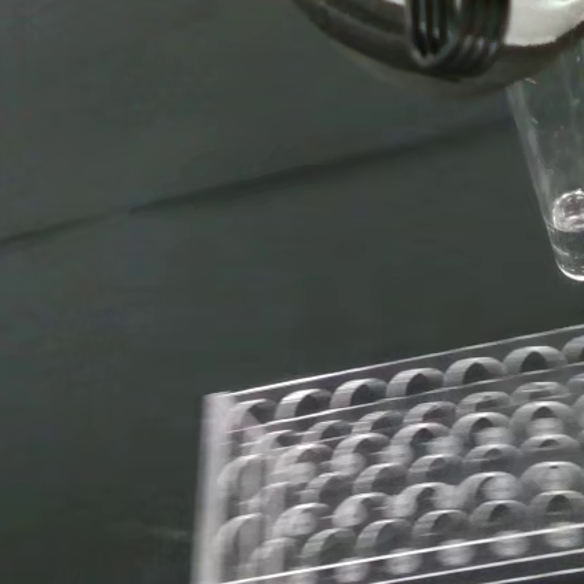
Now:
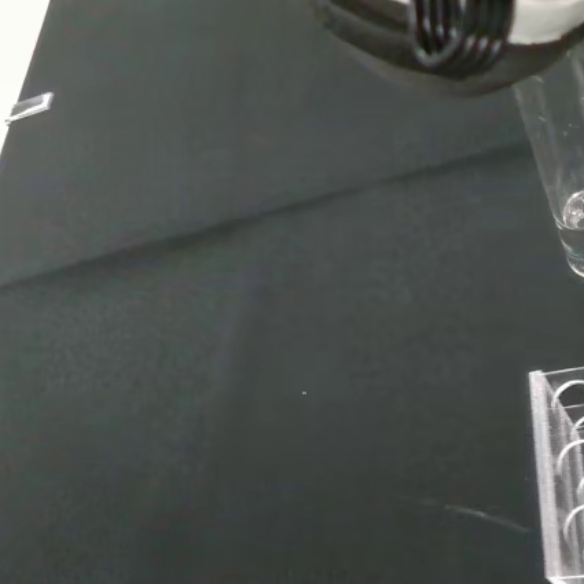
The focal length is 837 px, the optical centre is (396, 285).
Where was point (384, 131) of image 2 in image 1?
[121, 161]
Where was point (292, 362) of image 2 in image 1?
[9, 392]
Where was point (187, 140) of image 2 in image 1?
out of view
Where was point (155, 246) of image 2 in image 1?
out of view
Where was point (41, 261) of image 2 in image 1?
out of view
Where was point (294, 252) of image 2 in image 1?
[21, 280]
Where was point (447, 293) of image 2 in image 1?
[168, 320]
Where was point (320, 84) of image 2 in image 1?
[62, 112]
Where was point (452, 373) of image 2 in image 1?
[167, 398]
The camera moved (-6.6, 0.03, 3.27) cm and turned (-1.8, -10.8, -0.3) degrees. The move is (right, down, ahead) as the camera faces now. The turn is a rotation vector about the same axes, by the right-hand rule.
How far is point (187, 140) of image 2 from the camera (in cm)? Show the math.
In image 1: out of view, so can't triangulate
Estimated depth ≈ 62.2 cm
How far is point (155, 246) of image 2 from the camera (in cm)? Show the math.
In image 1: out of view, so can't triangulate
Estimated depth ≈ 57.7 cm
